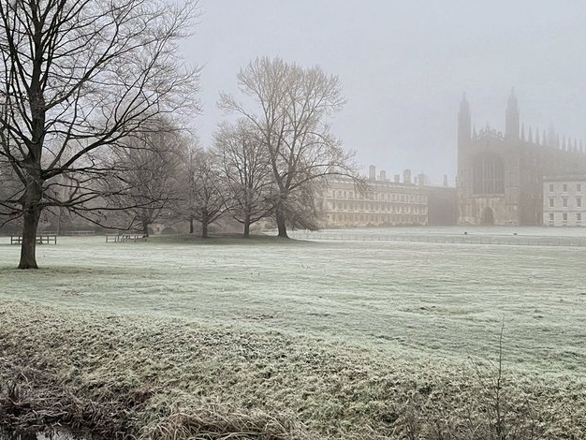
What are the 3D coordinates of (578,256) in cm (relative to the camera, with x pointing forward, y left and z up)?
(3210, -1322, -162)

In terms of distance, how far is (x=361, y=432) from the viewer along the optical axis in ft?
21.9

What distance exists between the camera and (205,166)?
47.4m

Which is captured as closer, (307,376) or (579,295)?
(307,376)

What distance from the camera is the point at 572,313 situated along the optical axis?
11.9m

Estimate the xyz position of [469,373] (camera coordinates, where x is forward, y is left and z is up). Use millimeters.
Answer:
(7726, -1963, -1708)

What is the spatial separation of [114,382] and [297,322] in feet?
10.5

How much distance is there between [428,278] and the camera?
18.4 metres

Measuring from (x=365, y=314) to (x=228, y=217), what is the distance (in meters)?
44.3

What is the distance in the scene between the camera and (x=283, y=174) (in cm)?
4717

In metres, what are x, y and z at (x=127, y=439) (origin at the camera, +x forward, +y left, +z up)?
(7.41, 1.86, -2.45)

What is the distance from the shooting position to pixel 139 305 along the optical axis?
40.1ft

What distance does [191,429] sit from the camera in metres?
6.78

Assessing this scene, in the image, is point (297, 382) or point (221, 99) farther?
point (221, 99)

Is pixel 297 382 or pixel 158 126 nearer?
pixel 297 382

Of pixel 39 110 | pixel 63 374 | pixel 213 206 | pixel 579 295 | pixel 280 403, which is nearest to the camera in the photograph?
pixel 280 403

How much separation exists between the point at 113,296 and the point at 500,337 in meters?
7.79

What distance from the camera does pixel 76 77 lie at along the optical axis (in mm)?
18061

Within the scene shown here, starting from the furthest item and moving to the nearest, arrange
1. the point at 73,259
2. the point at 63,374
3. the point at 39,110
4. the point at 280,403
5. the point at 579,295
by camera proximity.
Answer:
the point at 73,259
the point at 39,110
the point at 579,295
the point at 63,374
the point at 280,403

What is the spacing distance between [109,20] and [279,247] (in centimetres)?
2138

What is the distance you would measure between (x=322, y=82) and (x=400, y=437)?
43.1m

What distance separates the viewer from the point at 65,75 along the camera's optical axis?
718 inches

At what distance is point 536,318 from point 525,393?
4293 millimetres
